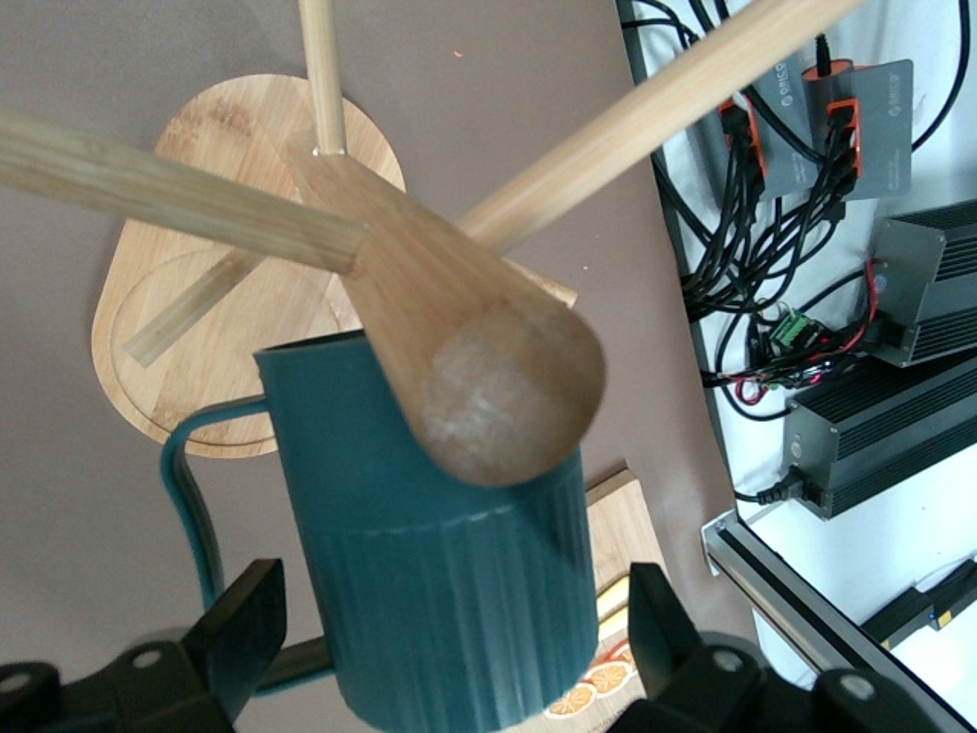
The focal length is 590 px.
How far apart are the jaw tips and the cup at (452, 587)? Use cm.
4.2 cm
